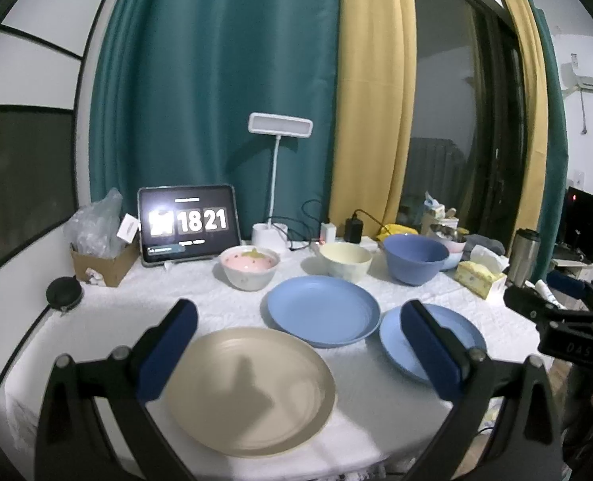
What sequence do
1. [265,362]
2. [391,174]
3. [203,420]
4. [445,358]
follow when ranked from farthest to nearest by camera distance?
[391,174]
[265,362]
[203,420]
[445,358]

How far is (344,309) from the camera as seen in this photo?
425 millimetres

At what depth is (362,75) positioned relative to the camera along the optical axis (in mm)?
517

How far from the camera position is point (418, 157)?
114.8 centimetres

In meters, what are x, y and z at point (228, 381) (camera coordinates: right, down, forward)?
(-0.083, 0.174, 0.256)

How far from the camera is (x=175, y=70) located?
0.434 m

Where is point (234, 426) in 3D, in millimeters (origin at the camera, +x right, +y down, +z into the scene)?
(-66, 200, 199)

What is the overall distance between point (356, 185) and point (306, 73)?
0.345m

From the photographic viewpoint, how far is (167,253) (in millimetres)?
495

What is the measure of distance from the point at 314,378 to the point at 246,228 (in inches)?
18.98

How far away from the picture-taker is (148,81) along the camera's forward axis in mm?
424

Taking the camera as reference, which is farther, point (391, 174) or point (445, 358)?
point (391, 174)

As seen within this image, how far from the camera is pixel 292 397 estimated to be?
24.6 cm

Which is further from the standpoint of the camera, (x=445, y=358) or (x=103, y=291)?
(x=103, y=291)

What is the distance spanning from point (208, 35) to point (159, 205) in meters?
0.458

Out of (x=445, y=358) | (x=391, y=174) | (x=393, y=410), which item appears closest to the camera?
(x=445, y=358)

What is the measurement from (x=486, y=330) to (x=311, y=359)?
0.354m

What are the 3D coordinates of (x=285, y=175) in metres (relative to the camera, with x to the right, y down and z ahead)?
(-0.028, -0.169, 0.622)

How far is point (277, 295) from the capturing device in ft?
1.404

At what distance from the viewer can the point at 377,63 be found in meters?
0.496

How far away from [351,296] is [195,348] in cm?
29.7

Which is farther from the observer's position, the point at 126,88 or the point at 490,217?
the point at 490,217

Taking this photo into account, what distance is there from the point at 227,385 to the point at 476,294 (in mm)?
561
